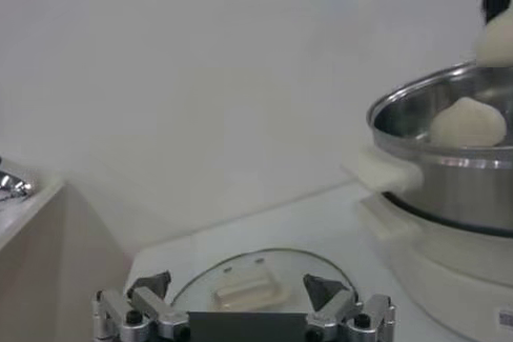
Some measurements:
The handle at (384, 173) — depth?
A. 0.559 meters
B. 1.012 meters
C. 0.309 meters
D. 1.834 meters
C
I'd like the real length of the handle at (384, 173), please.
A. 0.033 meters
B. 0.069 meters
B
